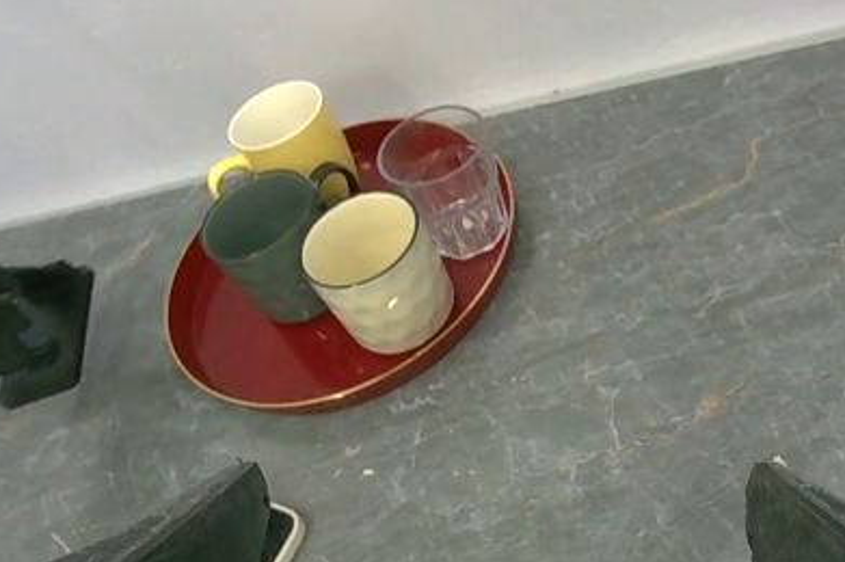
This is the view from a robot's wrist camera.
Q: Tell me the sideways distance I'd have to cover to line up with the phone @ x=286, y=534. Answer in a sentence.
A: The sideways correction needed to align the end effector with the phone @ x=286, y=534 is 146 millimeters to the left.
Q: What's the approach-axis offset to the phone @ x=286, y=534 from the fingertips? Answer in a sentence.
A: The approach-axis offset between the TCP and the phone @ x=286, y=534 is 193 millimeters.
